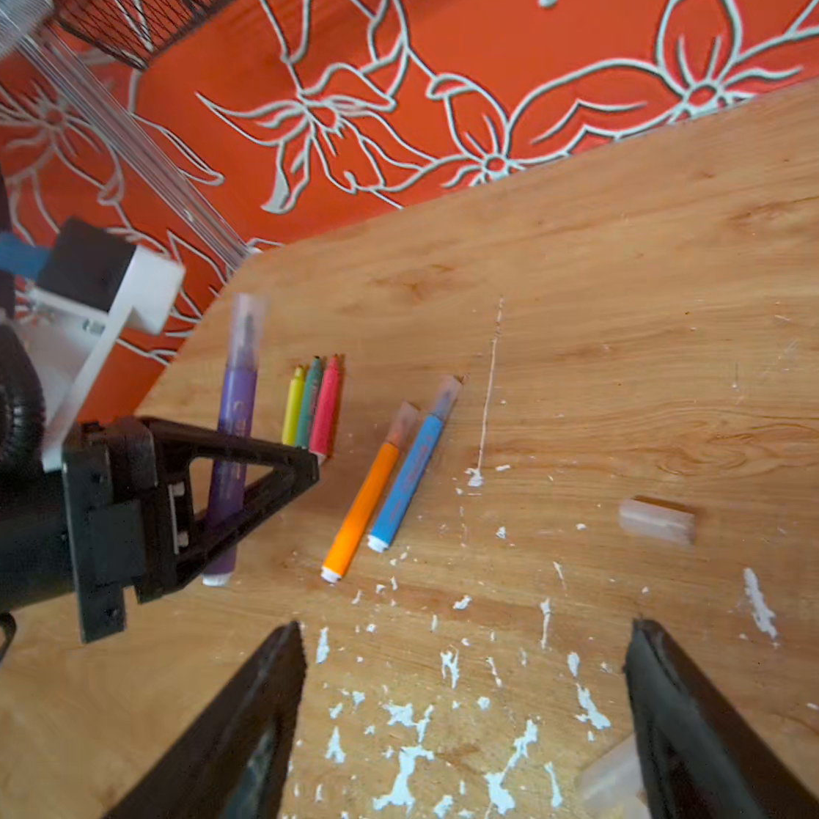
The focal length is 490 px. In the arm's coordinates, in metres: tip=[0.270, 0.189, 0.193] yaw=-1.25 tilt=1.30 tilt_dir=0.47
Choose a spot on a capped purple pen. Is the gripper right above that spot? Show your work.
Capped purple pen: at (234, 428)
Where the gripper would land: (667, 781)
Gap right in the picture ~ -0.138 m
Gap up in the picture ~ 0.121 m
Picture right, in the arm's axes = (cos(yaw), sin(yaw)) = (cos(-1.25), sin(-1.25)) = (0.315, -0.949)
Picture up, in the arm's axes = (-sin(yaw), cos(yaw)) = (0.949, 0.315)
Move = gap right * picture right + gap up * picture up = -0.138 * (0.315, -0.949) + 0.121 * (0.949, 0.315) = (0.071, 0.169) m
Target = tip + move = (0.270, 0.189) + (0.071, 0.169) = (0.341, 0.358) m
Distance to move = sqrt(0.071**2 + 0.169**2) = 0.183 m
Lined up (within 0.02 m)? 0.183 >= 0.02, so no
